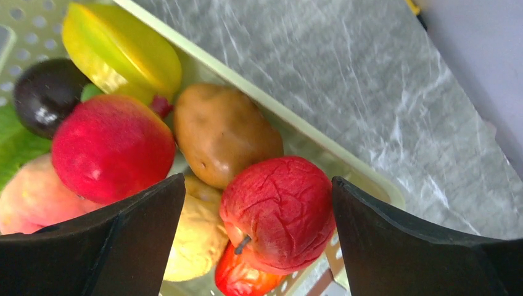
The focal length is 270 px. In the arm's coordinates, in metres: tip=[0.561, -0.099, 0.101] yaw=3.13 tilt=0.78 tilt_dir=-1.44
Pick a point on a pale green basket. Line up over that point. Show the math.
Pale green basket: at (31, 18)
Where the gripper would land: (256, 180)
Offset right in the picture ≈ -0.168 m
Offset up in the picture ≈ 0.107 m
Picture right, in the arm's axes = (cos(yaw), sin(yaw)) = (cos(3.13), sin(3.13)) = (-1.000, 0.012)
Picture up, in the arm's axes = (-sin(yaw), cos(yaw)) = (-0.012, -1.000)
Move = offset right × picture right + offset up × picture up = -0.168 × (-1.000, 0.012) + 0.107 × (-0.012, -1.000) = (0.167, -0.109) m
Target = tip + move = (0.561, -0.099) + (0.167, -0.109) = (0.728, -0.208) m
Distance to move = √(0.167² + (-0.109)²) = 0.199 m
Lined up already (within 0.02 m)? 0.199 ≥ 0.02, so no
